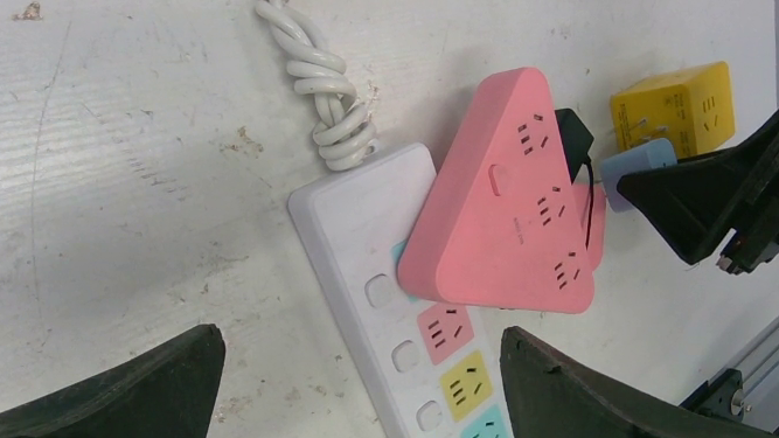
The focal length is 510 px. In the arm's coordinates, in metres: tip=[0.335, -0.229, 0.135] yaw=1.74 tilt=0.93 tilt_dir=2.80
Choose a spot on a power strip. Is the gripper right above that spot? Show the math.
Power strip: at (415, 340)
Spot straight below the gripper: (234, 287)
Gap right in the image ≈ 0.091 m
Gap up in the image ≈ -0.032 m
Image right, in the arm's axes = (cos(yaw), sin(yaw)) = (cos(1.74), sin(1.74)) = (-0.168, 0.986)
Image up, in the arm's axes = (-sin(yaw), cos(yaw)) = (-0.986, -0.168)
Move = gap right × image right + gap up × image up = 0.091 × (-0.168, 0.986) + (-0.032) × (-0.986, -0.168) = (0.016, 0.095) m
Target = tip + move = (0.335, -0.229) + (0.016, 0.095) = (0.351, -0.134) m
Distance to move = √(0.016² + 0.095²) = 0.096 m
Lined up (within 0.02 m)? 0.096 ≥ 0.02, so no
